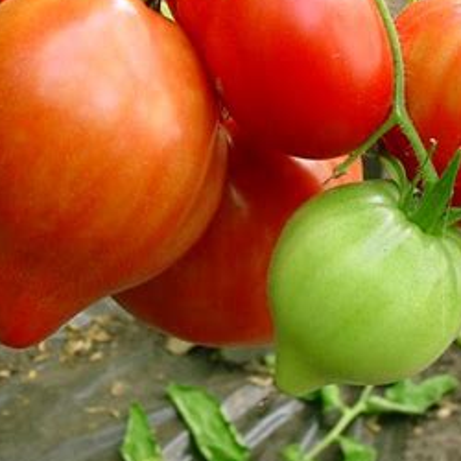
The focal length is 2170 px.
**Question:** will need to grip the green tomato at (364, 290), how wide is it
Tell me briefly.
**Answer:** I'd put it at 6.3 cm.

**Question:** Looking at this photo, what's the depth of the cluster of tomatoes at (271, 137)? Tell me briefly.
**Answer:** 69.6 cm or so.

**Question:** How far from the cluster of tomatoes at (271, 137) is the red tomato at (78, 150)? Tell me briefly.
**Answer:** Just about 6.7 cm.

